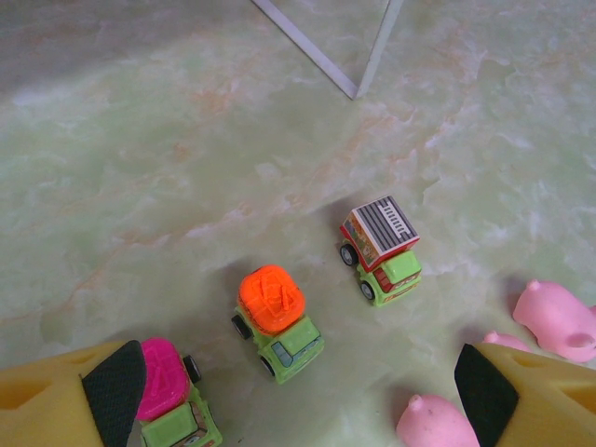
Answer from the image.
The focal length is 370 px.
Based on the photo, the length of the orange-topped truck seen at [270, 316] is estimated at 5.2 cm.
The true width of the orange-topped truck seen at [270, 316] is 3.2 cm.
